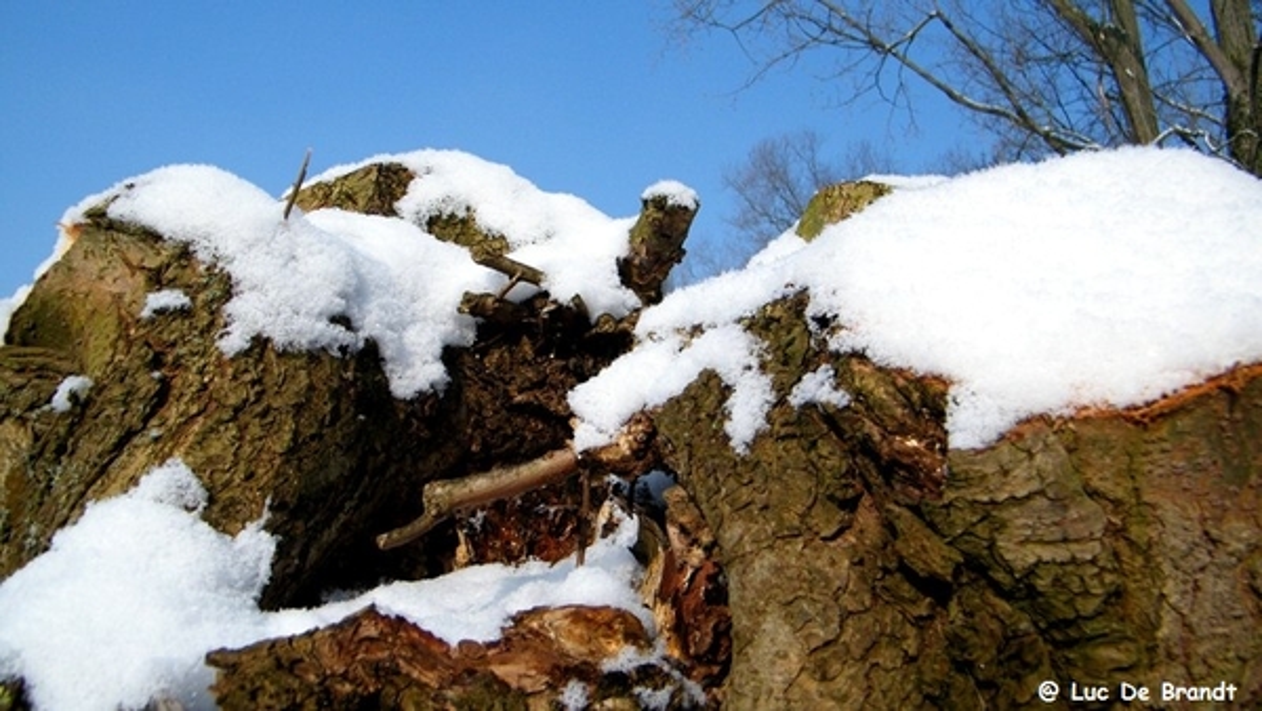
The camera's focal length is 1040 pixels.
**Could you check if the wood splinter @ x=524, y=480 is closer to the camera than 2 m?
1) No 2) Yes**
2)

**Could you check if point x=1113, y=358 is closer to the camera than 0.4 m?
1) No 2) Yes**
1)

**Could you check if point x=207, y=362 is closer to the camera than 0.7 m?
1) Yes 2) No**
2)

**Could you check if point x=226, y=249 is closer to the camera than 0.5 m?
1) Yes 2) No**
2)

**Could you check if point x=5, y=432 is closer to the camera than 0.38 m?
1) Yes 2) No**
2)

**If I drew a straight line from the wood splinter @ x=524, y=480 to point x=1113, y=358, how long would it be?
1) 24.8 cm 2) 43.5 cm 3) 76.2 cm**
2)

